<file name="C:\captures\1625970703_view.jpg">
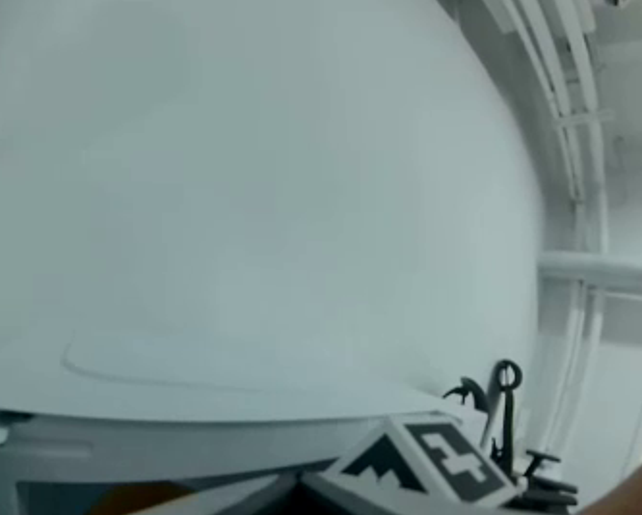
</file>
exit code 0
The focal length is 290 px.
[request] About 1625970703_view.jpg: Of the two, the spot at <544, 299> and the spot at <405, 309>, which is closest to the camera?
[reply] the spot at <405, 309>
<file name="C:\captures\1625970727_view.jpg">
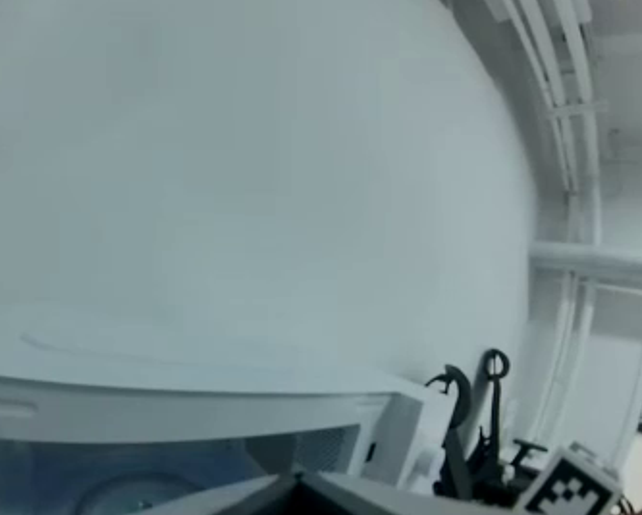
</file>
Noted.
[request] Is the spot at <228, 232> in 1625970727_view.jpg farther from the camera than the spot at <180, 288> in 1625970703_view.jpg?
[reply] yes
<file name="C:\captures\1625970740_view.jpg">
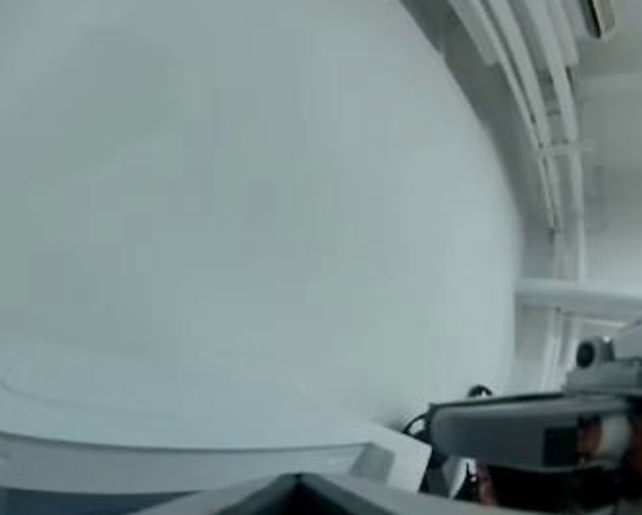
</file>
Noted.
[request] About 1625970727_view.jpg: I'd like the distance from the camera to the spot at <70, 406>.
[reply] 95 mm
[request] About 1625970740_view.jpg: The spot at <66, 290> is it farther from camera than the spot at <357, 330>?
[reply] no
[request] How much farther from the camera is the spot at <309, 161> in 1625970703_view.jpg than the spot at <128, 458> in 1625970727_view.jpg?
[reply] 344 mm
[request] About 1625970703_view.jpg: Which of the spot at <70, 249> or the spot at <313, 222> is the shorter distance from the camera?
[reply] the spot at <70, 249>
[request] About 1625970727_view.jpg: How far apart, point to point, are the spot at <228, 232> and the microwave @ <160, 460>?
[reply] 386 mm
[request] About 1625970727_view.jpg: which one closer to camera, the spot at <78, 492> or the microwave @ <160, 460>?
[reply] the spot at <78, 492>
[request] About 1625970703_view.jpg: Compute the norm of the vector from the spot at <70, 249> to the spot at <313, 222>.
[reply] 432 mm
